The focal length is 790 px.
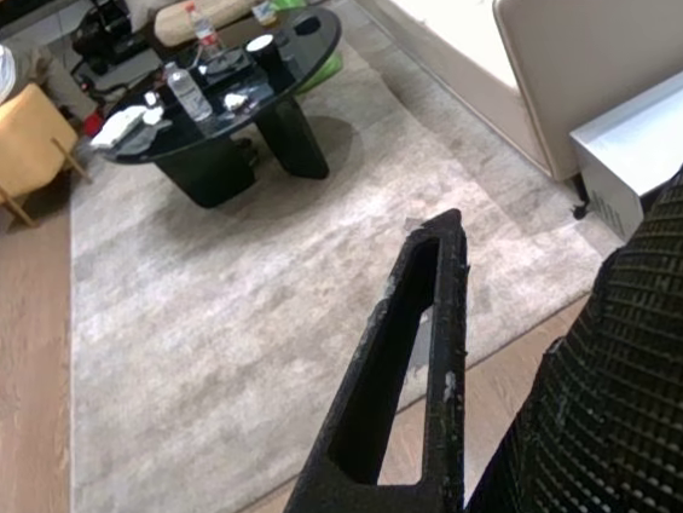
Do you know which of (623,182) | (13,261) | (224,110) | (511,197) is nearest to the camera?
(623,182)

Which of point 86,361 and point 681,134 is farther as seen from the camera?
point 86,361

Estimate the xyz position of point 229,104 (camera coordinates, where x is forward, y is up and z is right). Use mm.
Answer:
(2636, 489, -343)

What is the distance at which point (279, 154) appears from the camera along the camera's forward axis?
9.834 ft

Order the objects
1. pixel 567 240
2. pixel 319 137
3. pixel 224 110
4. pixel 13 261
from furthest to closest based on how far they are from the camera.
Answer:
pixel 13 261 → pixel 319 137 → pixel 224 110 → pixel 567 240

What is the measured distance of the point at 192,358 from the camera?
2.548 meters

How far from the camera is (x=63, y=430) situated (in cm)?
260.8

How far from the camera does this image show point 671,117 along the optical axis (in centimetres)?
178.0

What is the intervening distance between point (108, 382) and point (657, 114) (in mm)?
1892

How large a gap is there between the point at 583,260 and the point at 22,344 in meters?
2.169

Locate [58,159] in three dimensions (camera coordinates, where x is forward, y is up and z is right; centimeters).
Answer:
(381.1, 43.6, -123.8)

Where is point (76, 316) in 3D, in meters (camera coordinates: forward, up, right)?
(3.104, -0.223, -0.951)

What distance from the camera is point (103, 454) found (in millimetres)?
2416

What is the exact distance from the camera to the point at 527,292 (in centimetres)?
200.1

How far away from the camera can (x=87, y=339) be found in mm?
2947

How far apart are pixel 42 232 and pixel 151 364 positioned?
4.852 ft

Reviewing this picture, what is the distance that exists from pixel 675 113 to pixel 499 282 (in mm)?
634

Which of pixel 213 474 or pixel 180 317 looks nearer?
pixel 213 474

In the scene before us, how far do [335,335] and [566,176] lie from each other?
2.612ft

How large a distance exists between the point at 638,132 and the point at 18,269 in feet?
9.245

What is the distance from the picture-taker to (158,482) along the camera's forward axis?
2.205m

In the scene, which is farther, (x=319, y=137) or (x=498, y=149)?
(x=319, y=137)

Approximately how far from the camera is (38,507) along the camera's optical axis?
93.70 inches
